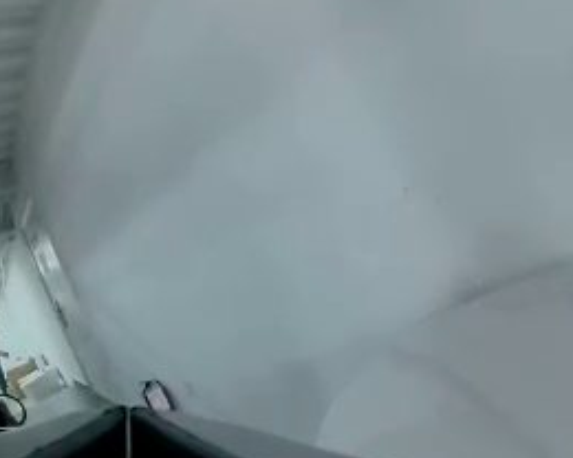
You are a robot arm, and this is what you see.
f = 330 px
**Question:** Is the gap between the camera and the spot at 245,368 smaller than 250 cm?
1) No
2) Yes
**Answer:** 2)

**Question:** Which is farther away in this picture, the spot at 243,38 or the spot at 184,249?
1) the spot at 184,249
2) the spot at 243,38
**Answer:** 1)

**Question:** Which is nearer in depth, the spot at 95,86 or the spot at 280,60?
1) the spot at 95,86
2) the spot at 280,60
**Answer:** 2)

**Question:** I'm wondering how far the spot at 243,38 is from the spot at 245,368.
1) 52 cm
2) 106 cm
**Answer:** 2)

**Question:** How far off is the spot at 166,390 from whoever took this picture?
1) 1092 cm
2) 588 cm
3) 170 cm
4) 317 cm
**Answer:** 3)

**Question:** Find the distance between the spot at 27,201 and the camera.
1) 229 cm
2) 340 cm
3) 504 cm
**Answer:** 1)

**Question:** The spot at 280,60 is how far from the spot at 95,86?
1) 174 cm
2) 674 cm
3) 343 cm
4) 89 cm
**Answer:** 4)

